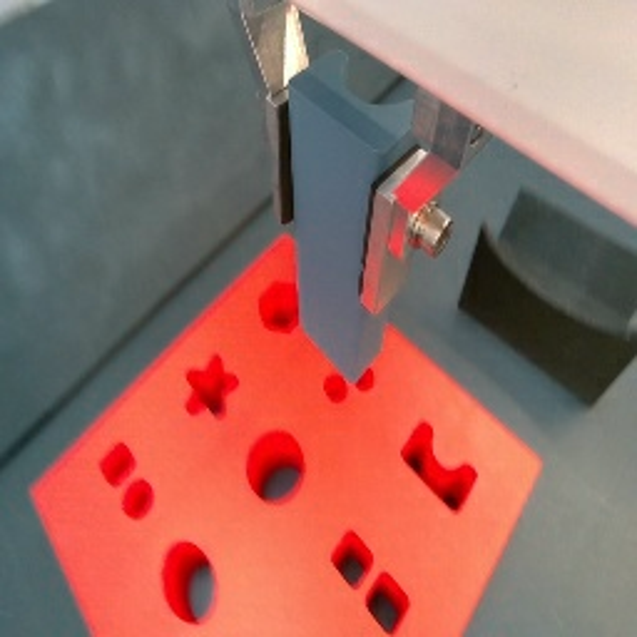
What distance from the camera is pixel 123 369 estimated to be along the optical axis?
346mm

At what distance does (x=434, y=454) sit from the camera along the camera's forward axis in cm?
24.4

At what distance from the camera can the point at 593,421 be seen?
0.30m

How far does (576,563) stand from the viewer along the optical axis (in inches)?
10.07

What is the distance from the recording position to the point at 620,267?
0.33 metres

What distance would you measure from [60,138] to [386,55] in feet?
1.12

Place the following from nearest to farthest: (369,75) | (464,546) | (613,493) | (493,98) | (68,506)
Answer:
(493,98)
(464,546)
(68,506)
(613,493)
(369,75)

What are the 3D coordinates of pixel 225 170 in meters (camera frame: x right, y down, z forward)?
(-0.088, -0.115, 0.397)

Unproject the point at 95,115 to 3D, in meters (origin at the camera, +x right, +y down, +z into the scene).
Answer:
(-0.188, -0.135, 0.338)

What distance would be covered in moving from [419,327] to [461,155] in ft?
0.85

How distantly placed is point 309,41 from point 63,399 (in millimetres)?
377

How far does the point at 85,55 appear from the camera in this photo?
334mm

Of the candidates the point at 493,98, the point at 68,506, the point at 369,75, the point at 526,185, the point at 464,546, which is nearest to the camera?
the point at 493,98

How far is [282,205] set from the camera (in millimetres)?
152

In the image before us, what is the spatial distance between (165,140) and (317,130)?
29.4 cm

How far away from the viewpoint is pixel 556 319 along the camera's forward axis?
0.29 meters

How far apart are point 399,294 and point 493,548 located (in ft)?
0.61

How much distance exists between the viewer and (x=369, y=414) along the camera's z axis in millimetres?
259

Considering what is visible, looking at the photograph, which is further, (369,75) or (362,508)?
(369,75)

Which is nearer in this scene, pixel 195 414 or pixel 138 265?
pixel 195 414

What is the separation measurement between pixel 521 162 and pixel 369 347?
1.192 ft

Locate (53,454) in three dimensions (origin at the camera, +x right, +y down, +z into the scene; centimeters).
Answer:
(-21.0, 8.1, 31.4)

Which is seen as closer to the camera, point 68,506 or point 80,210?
point 68,506
